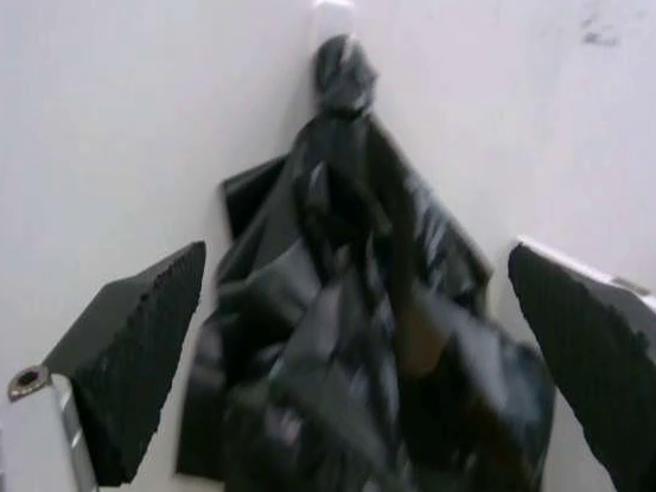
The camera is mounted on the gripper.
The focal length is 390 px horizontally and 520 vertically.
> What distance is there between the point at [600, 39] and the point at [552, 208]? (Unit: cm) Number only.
20.2
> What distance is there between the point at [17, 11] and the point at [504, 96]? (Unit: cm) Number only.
49.6
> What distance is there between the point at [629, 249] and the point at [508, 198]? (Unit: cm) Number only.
40.0
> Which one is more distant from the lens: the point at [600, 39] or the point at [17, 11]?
point at [600, 39]
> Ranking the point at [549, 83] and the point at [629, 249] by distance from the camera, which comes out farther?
point at [629, 249]
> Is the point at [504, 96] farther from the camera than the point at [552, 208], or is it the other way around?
point at [552, 208]
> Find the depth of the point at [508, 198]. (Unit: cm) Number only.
53.0
